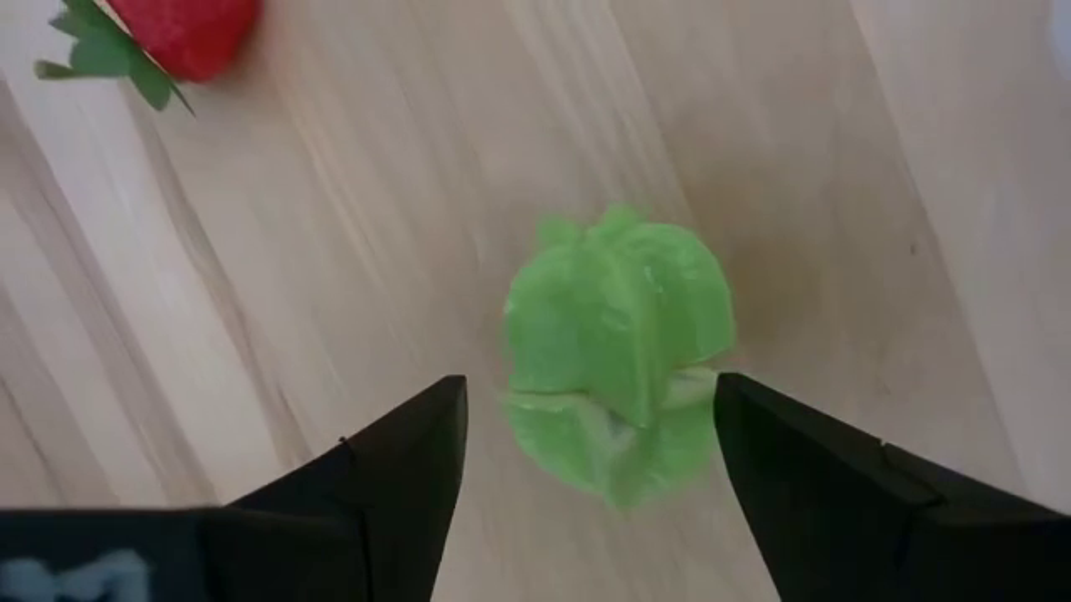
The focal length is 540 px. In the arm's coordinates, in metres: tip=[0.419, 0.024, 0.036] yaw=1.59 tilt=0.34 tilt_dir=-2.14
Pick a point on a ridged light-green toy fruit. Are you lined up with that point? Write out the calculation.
Ridged light-green toy fruit: at (620, 303)
Spot straight below the gripper: (589, 396)
Gap right in the picture ≈ 0.005 m
Gap up in the picture ≈ 0.020 m
Picture right, in the arm's axes = (cos(yaw), sin(yaw)) = (cos(1.59), sin(1.59)) = (-0.019, 1.000)
Picture up, in the arm's axes = (-sin(yaw), cos(yaw)) = (-1.000, -0.019)
Move = gap right * picture right + gap up * picture up = 0.005 * (-0.019, 1.000) + 0.020 * (-1.000, -0.019) = (-0.020, 0.005) m
Target = tip + move = (0.419, 0.024) + (-0.020, 0.005) = (0.399, 0.029) m
Length of the move = sqrt((-0.020)^2 + 0.005^2) = 0.021 m
Lined up (within 0.02 m)? 0.021 >= 0.02, so no
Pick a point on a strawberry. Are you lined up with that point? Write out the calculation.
Strawberry: at (179, 44)
Spot straight below the gripper: (589, 396)
Gap right in the picture ≈ -0.111 m
Gap up in the picture ≈ 0.079 m
Picture right, in the arm's axes = (cos(yaw), sin(yaw)) = (cos(1.59), sin(1.59)) = (-0.019, 1.000)
Picture up, in the arm's axes = (-sin(yaw), cos(yaw)) = (-1.000, -0.019)
Move = gap right * picture right + gap up * picture up = -0.111 * (-0.019, 1.000) + 0.079 * (-1.000, -0.019) = (-0.077, -0.113) m
Target = tip + move = (0.419, 0.024) + (-0.077, -0.113) = (0.342, -0.089) m
Length of the move = sqrt((-0.077)^2 + (-0.113)^2) = 0.137 m
Lined up (within 0.02 m)? 0.137 >= 0.02, so no
